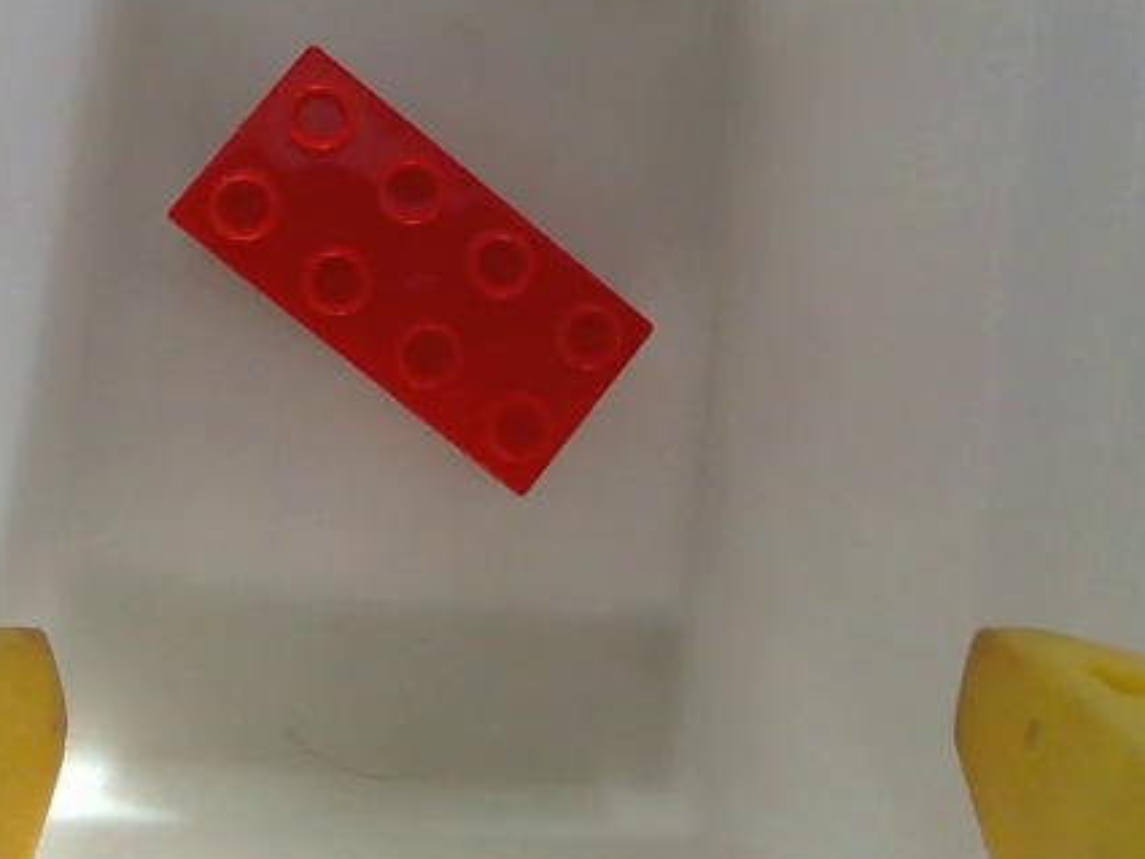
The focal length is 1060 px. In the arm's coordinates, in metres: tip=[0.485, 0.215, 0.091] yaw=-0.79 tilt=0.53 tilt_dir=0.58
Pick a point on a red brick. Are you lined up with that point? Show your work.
Red brick: at (413, 305)
Going straight down, the gripper lands at: (453, 536)
Error right in the picture ≈ -0.007 m
Error up in the picture ≈ 0.035 m
Picture right, in the arm's axes = (cos(yaw), sin(yaw)) = (cos(-0.79), sin(-0.79)) = (0.704, -0.710)
Picture up, in the arm's axes = (-sin(yaw), cos(yaw)) = (0.710, 0.704)
Move = error right × picture right + error up × picture up = -0.007 × (0.704, -0.710) + 0.035 × (0.710, 0.704) = (0.020, 0.030) m
Goal = tip + move = (0.485, 0.215) + (0.020, 0.030) = (0.505, 0.245) m
Length of the move = √(0.020² + 0.030²) = 0.036 m
Lined up (within 0.02 m)? 0.036 ≥ 0.02, so no
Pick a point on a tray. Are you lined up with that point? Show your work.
Tray: at (911, 165)
Going straight down, the gripper lands at: (453, 536)
Error right in the picture ≈ 0.049 m
Error up in the picture ≈ 0.050 m
Picture right, in the arm's axes = (cos(yaw), sin(yaw)) = (cos(-0.79), sin(-0.79)) = (0.704, -0.710)
Picture up, in the arm's axes = (-sin(yaw), cos(yaw)) = (0.710, 0.704)
Move = error right × picture right + error up × picture up = 0.049 × (0.704, -0.710) + 0.050 × (0.710, 0.704) = (0.070, 0.000) m
Goal = tip + move = (0.485, 0.215) + (0.070, 0.000) = (0.555, 0.215) m
Length of the move = √(0.070² + 0.000²) = 0.070 m
Lined up (within 0.02 m)? 0.070 ≥ 0.02, so no
